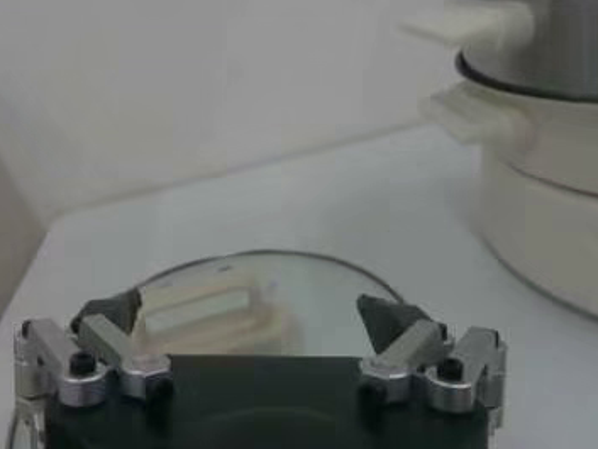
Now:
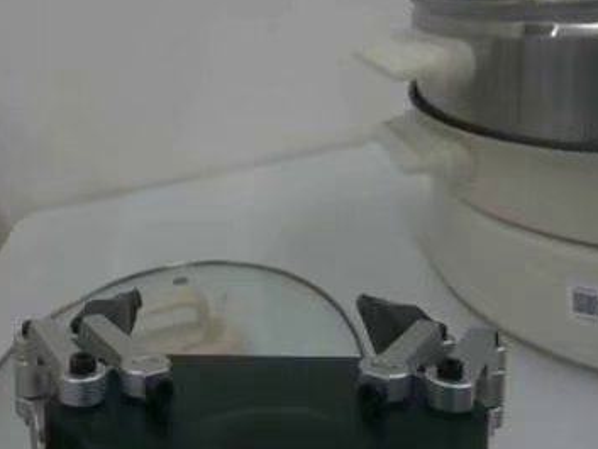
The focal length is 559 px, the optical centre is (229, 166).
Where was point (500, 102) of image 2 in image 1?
[562, 62]
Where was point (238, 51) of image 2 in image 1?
[269, 42]
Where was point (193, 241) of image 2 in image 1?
[234, 232]
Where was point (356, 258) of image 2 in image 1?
[404, 241]
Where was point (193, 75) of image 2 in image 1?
[225, 68]
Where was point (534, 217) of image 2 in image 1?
out of view
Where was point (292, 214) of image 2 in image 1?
[332, 202]
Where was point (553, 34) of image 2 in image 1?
out of view
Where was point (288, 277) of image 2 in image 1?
[335, 262]
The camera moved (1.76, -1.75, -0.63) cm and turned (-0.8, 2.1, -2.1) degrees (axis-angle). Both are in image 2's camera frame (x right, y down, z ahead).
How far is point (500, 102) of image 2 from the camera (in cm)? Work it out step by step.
Same point in image 1: (562, 62)
Lens distortion: small
Corrected for the turn = (562, 62) rotated by (0.8, -2.1, 2.1) degrees = (539, 68)
Parallax in x = 539 − 500 = 39 px
Pixels from centre = 539 − 229 = 310 px
Depth = (focal length × move right − pixels from centre × move ahead) / parallax = (559 × 1.76 − 310 × (-0.63)) / 39 = (983.84 − (-195.3)) / 39 = 1179.14 / 39 = 30.2 cm
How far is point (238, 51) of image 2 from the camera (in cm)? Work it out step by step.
Same point in image 1: (269, 42)
Lens distortion: small
Corrected for the turn = (269, 42) rotated by (0.8, -2.1, 2.1) degrees = (253, 35)
Parallax in y = 35 − 51 = -16 px
Pixels from centre = 35 − 166 = -131 px
Depth = (focal length × move down − pixels from centre × move ahead) / parallax = (559 × (-1.75) − (-131) × (-0.63)) / (-16) = (-978.25 − 82.53) / (-16) = -1060.78 / (-16) = 66.3 cm
